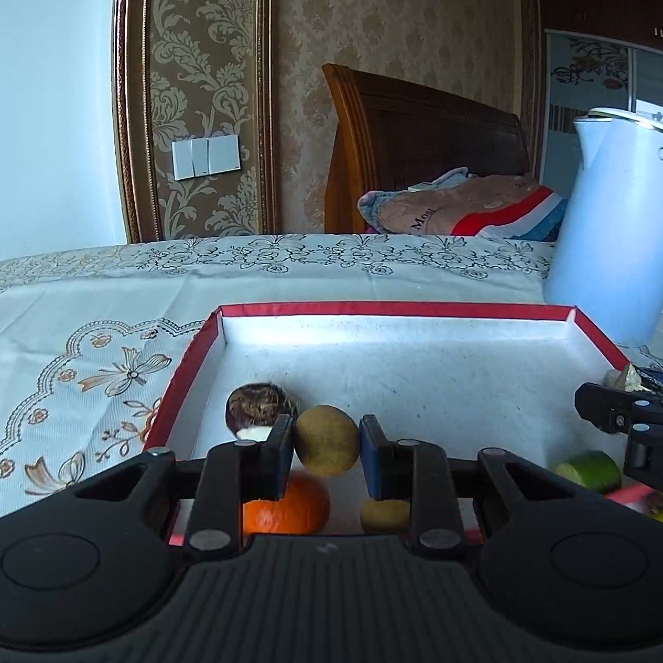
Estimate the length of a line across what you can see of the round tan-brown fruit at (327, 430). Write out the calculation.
Actual size ≈ 2.7 cm
Edges: (327, 405), (327, 477)
Apparent size = 477 - 405 = 72 px
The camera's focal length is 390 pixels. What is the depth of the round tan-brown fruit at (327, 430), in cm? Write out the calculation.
Distance = focal length * actual size / apparent size = 390 * 2.7 / 72 = 14.6 cm
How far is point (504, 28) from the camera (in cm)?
171.7
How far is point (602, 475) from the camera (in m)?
0.157
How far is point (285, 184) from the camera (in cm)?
107.6
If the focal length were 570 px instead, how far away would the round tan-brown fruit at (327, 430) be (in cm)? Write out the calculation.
Distance = focal length * actual size / apparent size = 570 * 2.7 / 72 = 21.4 cm
